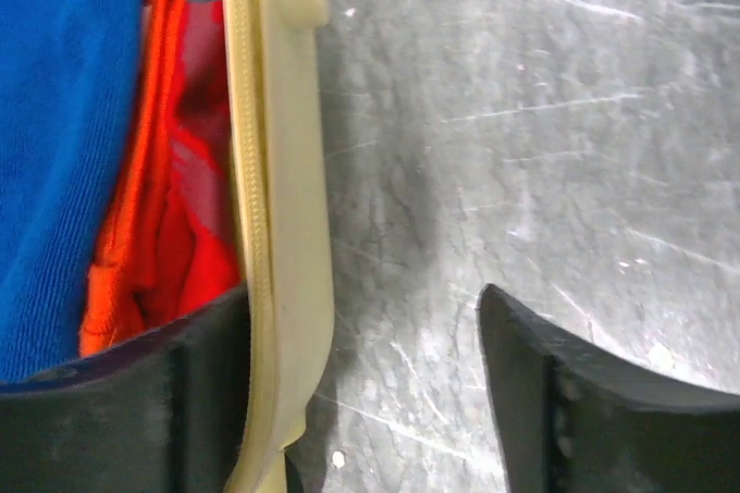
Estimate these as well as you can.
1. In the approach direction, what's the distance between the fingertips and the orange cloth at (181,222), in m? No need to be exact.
about 0.02 m
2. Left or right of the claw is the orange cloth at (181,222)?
left
